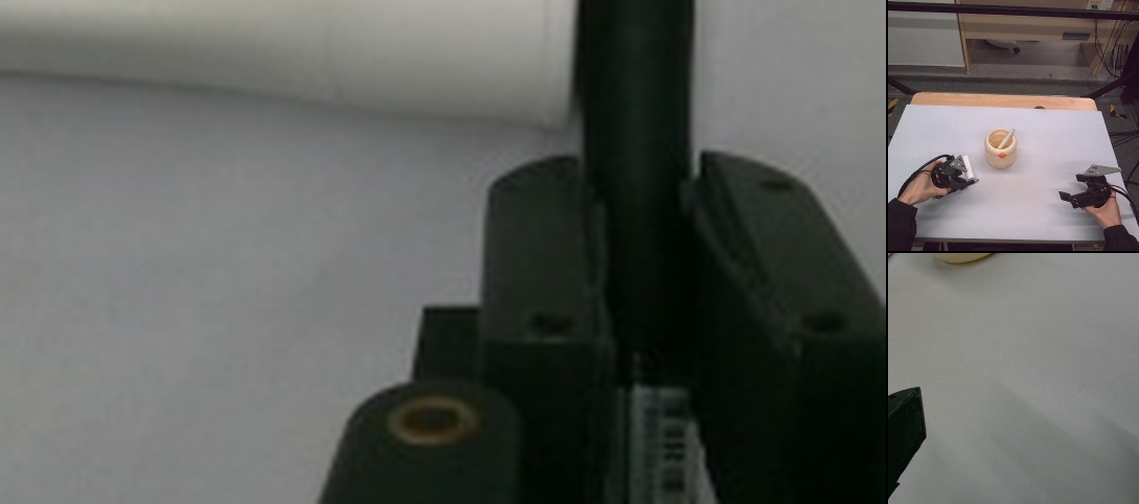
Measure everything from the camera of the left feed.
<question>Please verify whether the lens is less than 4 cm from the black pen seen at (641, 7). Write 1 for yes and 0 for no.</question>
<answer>0</answer>
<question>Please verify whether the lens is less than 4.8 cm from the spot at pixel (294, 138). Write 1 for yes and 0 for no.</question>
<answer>0</answer>
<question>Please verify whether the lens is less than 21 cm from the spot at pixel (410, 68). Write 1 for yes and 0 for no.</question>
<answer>1</answer>
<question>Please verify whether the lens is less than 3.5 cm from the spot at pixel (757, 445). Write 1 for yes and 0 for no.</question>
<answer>0</answer>
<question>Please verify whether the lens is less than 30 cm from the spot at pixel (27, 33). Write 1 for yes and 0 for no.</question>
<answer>1</answer>
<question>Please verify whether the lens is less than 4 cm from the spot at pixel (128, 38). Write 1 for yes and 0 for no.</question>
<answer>0</answer>
